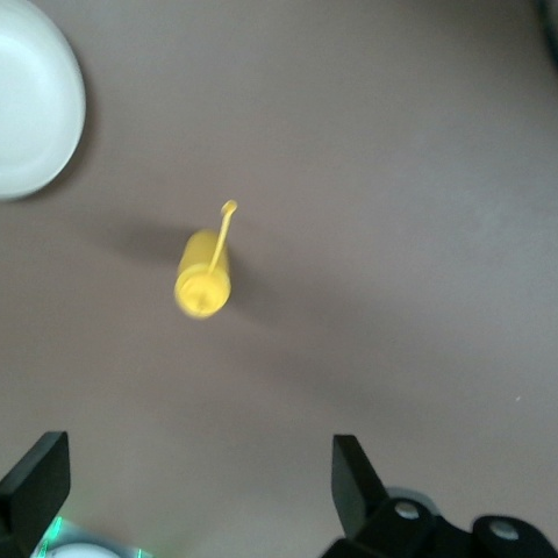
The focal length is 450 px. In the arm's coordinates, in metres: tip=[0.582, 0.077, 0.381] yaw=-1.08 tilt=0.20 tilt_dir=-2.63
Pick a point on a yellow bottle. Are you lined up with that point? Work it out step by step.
Yellow bottle: pixel (204, 274)
Spot straight below the gripper: (217, 265)
Error right in the picture ≈ -0.012 m
Error up in the picture ≈ -0.007 m
Picture right, in the arm's axes = (cos(yaw), sin(yaw)) = (cos(-1.08), sin(-1.08)) = (0.471, -0.882)
Picture up, in the arm's axes = (-sin(yaw), cos(yaw)) = (0.882, 0.471)
Move = error right * picture right + error up * picture up = -0.012 * (0.471, -0.882) + (-0.007) * (0.882, 0.471) = (-0.012, 0.007) m
New position = tip + move = (0.582, 0.077) + (-0.012, 0.007) = (0.570, 0.084) m
Length of the move = sqrt((-0.012)^2 + 0.007^2) = 0.014 m
Lined up (within 0.02 m)? 0.014 < 0.02, so yes
